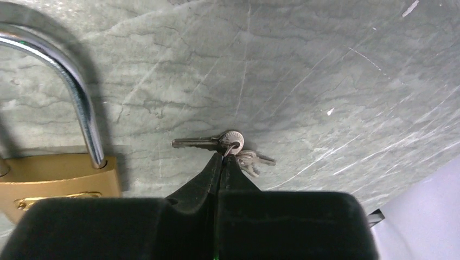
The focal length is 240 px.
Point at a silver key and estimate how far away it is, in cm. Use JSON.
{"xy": [225, 143], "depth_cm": 14.7}
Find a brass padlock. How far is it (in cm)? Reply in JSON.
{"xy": [40, 177], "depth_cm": 11.1}
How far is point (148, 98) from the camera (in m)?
0.111
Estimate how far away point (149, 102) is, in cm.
11.3
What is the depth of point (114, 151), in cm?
12.9
